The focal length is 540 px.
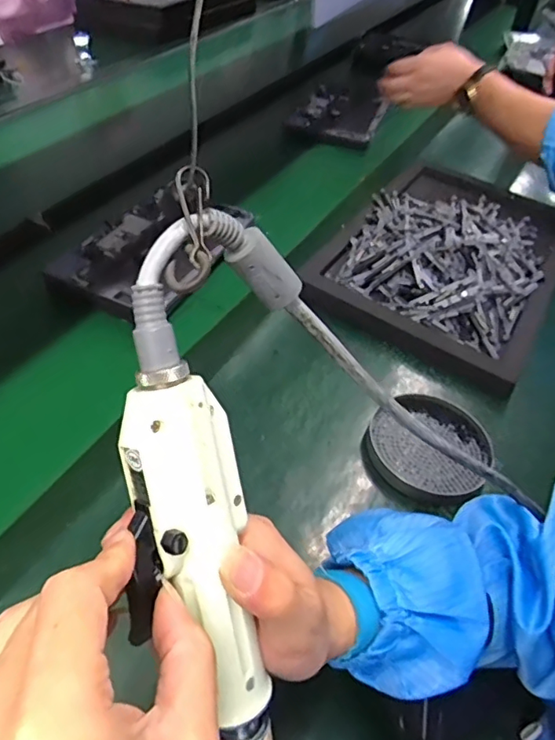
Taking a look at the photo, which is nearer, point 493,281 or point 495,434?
point 495,434

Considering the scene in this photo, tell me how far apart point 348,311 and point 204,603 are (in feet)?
1.53

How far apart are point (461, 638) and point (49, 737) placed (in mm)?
245

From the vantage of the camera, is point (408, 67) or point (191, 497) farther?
point (408, 67)

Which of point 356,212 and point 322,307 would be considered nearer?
point 322,307

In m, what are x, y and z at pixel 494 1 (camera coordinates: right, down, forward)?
(0.728, -1.241, 1.836)

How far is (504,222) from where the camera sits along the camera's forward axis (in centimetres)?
77.6

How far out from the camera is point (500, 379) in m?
0.59

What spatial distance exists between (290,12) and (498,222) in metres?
1.28

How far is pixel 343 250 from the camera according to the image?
2.308 feet

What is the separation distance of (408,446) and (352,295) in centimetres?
20.9

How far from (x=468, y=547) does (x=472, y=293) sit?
1.250 feet

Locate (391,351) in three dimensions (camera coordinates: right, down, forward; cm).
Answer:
(13.0, -2.2, 62.7)

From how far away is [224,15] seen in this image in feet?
5.07

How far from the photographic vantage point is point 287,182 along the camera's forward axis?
1110mm

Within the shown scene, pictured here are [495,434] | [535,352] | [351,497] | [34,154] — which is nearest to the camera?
[351,497]

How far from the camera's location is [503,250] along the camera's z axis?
0.70 metres

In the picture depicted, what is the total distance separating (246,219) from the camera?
0.75 metres

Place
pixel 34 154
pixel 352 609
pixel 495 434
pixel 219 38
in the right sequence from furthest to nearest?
1. pixel 219 38
2. pixel 34 154
3. pixel 495 434
4. pixel 352 609

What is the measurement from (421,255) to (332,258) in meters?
0.11

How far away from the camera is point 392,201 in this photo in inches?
31.70

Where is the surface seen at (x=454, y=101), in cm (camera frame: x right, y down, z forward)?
(27.9, -42.6, 86.4)

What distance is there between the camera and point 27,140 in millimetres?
1409
